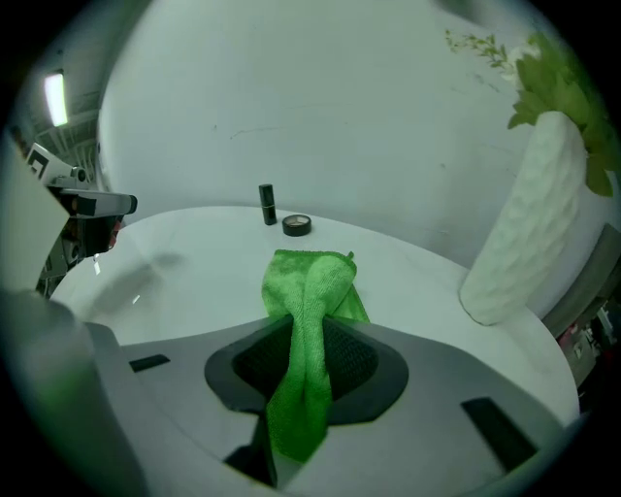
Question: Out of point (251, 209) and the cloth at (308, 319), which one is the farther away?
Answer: Point (251, 209) is the more distant one.

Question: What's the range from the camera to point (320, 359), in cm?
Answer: That's 9.2 centimetres.

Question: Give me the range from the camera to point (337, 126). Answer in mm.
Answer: Roughly 214 millimetres.

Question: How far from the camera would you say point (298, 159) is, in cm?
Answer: Roughly 27.0 centimetres.

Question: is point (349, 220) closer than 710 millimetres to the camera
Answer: Yes.

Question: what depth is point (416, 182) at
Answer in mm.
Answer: 219 millimetres from the camera.

